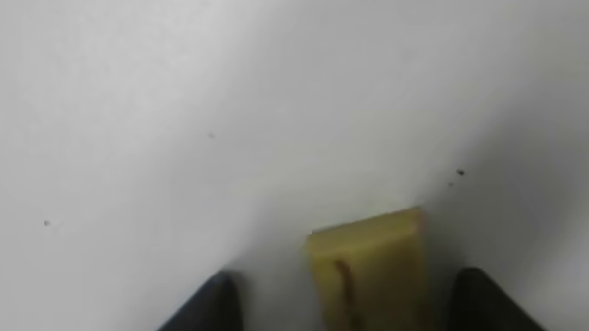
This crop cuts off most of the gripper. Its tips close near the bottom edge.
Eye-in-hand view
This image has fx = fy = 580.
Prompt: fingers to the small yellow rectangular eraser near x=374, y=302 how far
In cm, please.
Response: 1.5 centimetres

